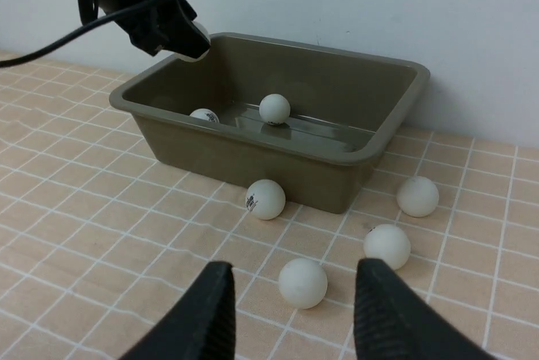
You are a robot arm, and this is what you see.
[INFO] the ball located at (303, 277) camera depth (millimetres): 413
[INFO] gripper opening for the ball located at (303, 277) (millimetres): 39
